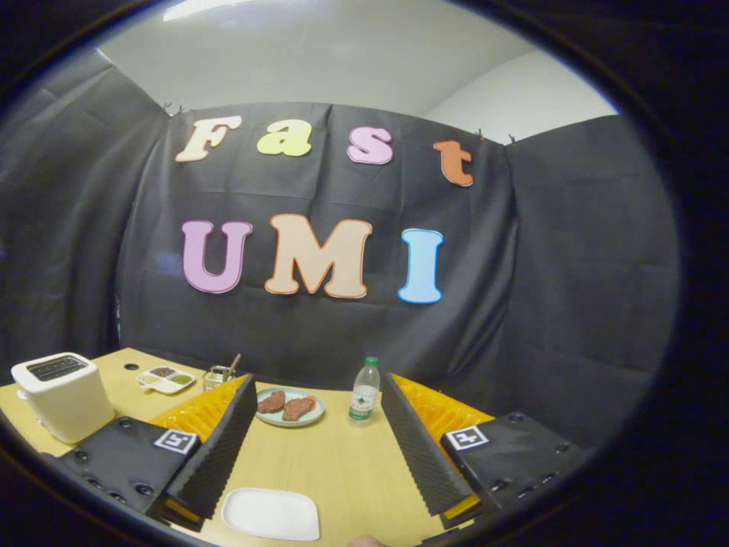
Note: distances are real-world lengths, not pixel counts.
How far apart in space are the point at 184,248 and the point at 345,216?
0.638 metres

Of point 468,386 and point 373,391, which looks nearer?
point 373,391

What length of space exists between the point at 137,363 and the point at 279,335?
561mm

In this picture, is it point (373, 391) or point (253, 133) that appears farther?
point (253, 133)

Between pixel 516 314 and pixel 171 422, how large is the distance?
1.116m

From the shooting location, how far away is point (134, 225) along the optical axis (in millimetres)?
703

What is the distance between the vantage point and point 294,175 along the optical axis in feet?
2.776

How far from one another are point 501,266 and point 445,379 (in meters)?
0.576

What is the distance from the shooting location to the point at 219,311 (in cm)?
78.5

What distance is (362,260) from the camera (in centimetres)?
86.3

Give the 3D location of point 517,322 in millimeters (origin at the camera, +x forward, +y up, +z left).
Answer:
(882, -220, -652)

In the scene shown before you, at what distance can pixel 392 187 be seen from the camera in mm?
898

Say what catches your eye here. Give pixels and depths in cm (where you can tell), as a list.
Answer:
- white rectangular plate (272,513)
- pale green plate (275,418): 49.9 cm
- small wire basket (220,373)
- clear water bottle (364,392)
- wooden table (336,463): 36.0 cm
- white toaster (61,395)

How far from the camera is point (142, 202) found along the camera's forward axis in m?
0.719

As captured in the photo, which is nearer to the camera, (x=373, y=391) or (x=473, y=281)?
(x=373, y=391)

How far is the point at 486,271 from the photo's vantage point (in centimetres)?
90.5

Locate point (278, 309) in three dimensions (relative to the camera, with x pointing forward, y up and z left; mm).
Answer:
(817, -144, 296)

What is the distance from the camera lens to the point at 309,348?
32.41 inches
